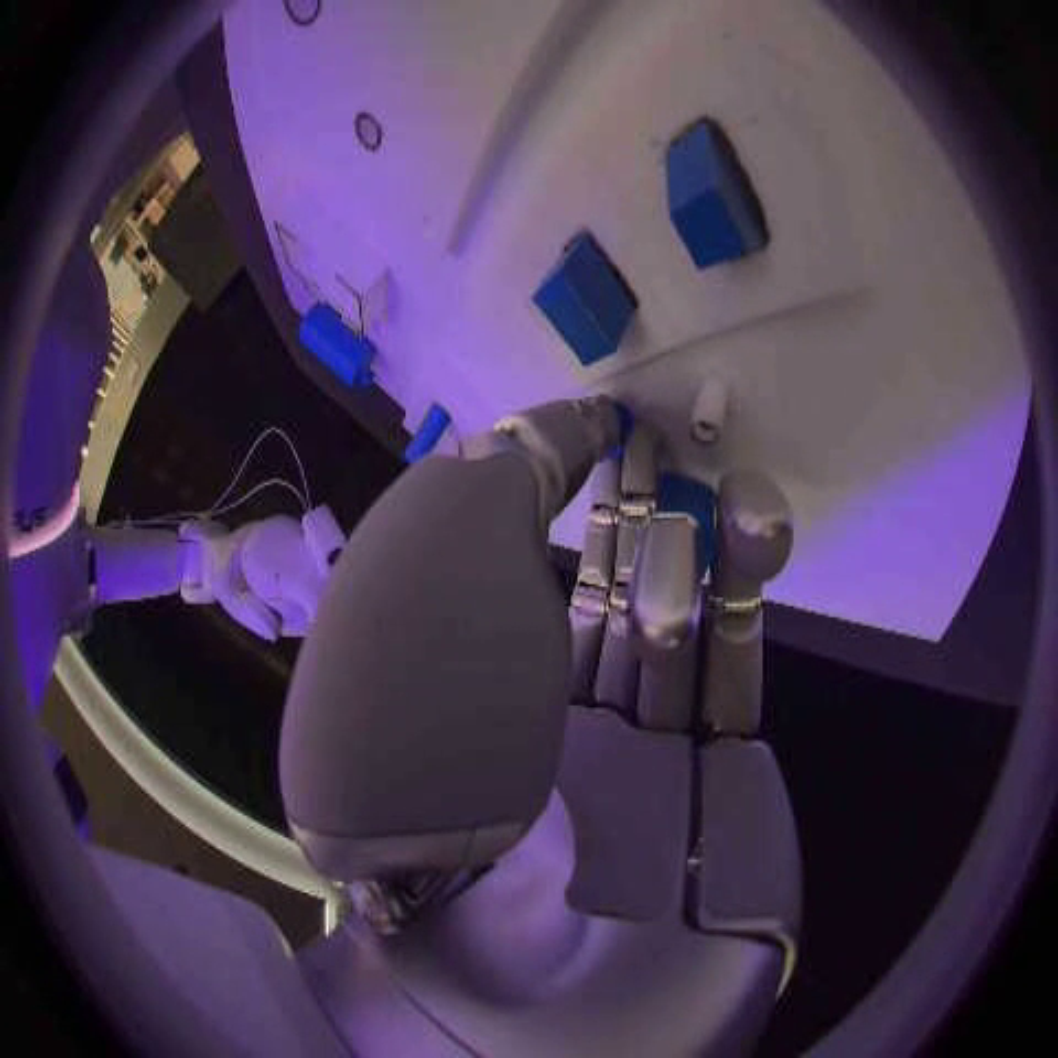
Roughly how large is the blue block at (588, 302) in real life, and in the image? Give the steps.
True size ≈ 2.1 cm
Edge pixels: (558, 264), (618, 340)
Size in the image = √((618 − 558)² + (340 − 264)²) = 97 px
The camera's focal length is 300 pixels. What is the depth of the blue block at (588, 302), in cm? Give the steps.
Distance = focal length × true size / size in the image = 300 × 2.1 / 97 = 6.5 cm
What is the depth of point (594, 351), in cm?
7.0
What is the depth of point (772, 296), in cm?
4.6
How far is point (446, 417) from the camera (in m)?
0.191
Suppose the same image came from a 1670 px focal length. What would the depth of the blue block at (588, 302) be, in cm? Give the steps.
Distance = focal length × true size / size in the image = 1670 × 2.1 / 97 = 36.2 cm
